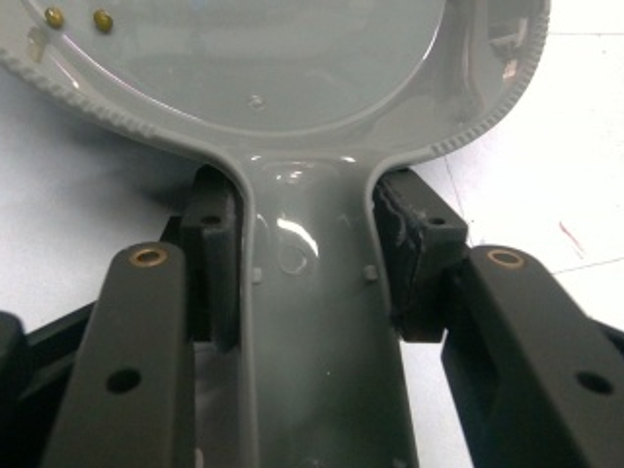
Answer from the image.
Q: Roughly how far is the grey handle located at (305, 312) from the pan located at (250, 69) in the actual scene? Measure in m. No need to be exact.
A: Roughly 0.07 meters.
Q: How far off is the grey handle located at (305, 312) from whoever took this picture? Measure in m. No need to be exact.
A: The grey handle located at (305, 312) sits about 0.08 meters away.
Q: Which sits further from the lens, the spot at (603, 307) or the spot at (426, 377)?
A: Farther: the spot at (603, 307)
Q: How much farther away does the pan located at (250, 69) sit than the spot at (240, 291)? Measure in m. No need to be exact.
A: Around 0.03 meters, I think.
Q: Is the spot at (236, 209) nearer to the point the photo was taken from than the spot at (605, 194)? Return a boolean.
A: True
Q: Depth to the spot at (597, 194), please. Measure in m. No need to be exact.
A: Roughly 0.16 meters.
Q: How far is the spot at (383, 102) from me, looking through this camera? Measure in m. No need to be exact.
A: That's 0.12 meters.
